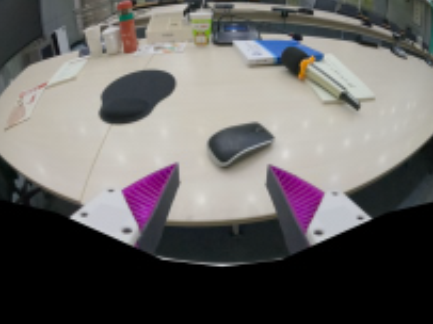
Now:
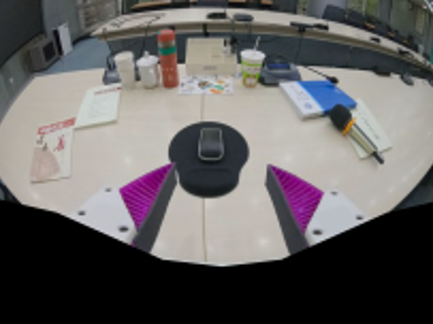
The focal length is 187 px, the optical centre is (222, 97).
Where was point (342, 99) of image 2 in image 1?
[303, 49]
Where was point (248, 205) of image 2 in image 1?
[151, 133]
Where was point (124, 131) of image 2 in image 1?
[79, 83]
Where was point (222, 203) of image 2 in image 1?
[129, 129]
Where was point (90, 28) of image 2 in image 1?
hidden
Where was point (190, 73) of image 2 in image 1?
[151, 42]
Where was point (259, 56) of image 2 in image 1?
[206, 13]
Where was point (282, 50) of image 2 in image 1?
hidden
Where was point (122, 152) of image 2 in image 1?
[70, 96]
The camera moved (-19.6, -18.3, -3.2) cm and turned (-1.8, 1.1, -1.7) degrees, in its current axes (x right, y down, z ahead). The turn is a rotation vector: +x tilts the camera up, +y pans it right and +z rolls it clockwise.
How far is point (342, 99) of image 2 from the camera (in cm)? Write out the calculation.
Same point in image 1: (303, 49)
Lens distortion: too large to triangulate
Depth by eye ≈ 64.2 cm
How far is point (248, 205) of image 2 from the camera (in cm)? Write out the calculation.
Same point in image 1: (151, 133)
Lens distortion: too large to triangulate
Depth by eye ≈ 35.6 cm
